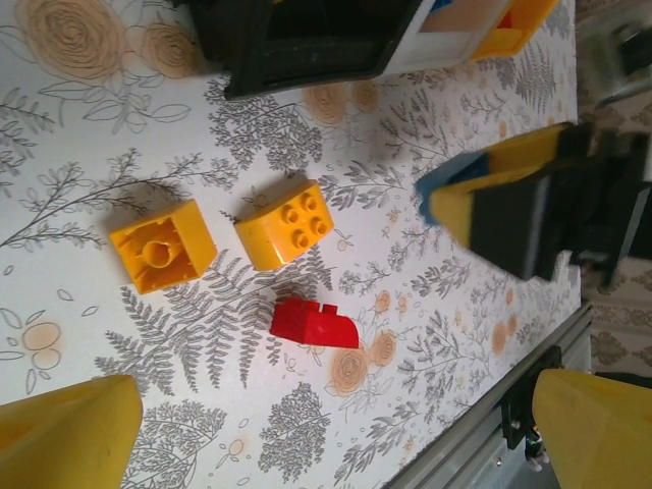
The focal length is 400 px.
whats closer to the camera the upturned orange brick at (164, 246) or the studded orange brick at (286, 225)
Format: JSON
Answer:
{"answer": "upturned orange brick"}
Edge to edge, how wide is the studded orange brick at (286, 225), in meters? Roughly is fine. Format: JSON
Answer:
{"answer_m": 0.03}
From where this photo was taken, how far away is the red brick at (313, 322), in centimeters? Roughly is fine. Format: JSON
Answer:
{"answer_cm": 23}
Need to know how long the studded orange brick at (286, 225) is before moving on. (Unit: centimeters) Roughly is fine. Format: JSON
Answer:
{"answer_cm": 6}
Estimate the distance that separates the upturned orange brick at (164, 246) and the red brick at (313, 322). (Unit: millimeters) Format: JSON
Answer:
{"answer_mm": 92}
